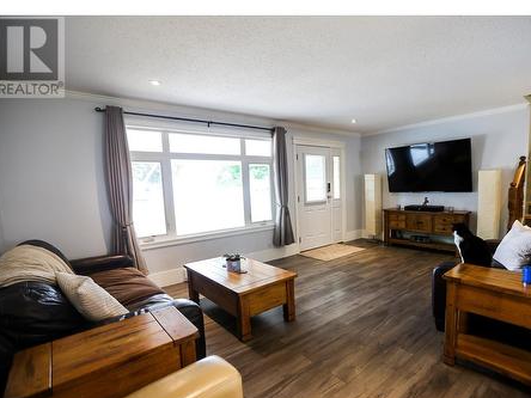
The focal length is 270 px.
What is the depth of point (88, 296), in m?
1.44
